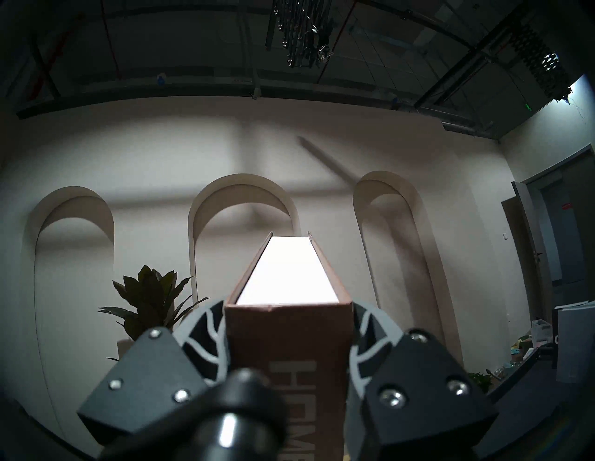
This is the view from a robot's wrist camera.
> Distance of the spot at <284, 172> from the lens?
1.81 m
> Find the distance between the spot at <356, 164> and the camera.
2.02 m
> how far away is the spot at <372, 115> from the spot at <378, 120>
0.07 m
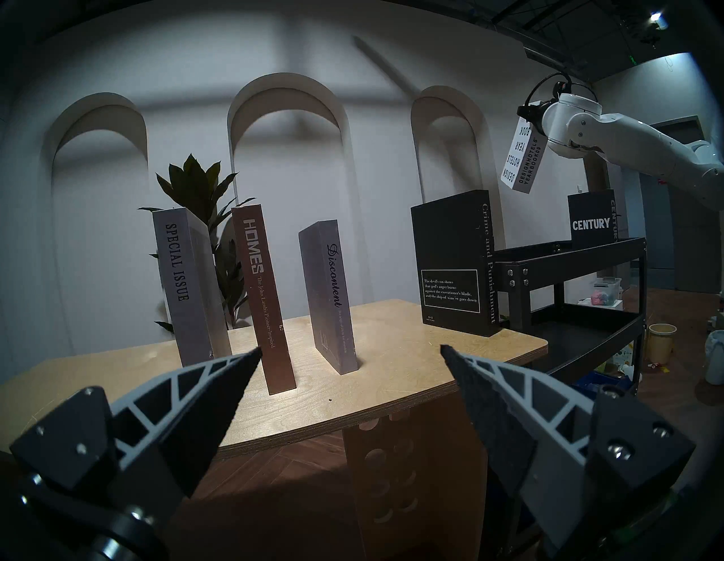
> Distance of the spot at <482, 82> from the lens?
2.18 m
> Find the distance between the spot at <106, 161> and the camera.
1.49 m
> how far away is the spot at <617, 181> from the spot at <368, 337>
4.24 m
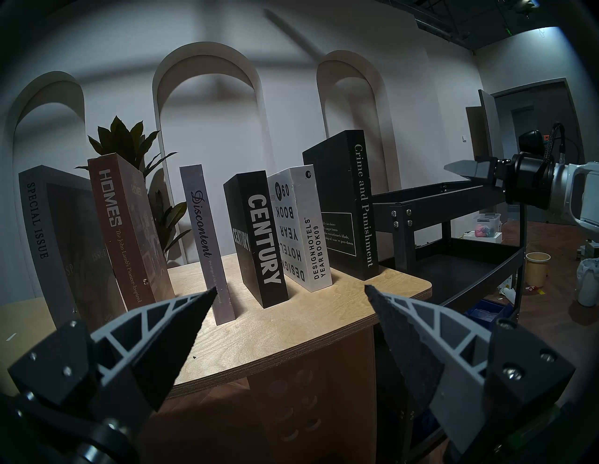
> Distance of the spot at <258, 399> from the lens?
0.58 m
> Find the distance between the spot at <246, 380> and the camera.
1.17 m
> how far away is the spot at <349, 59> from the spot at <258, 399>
2.69 m
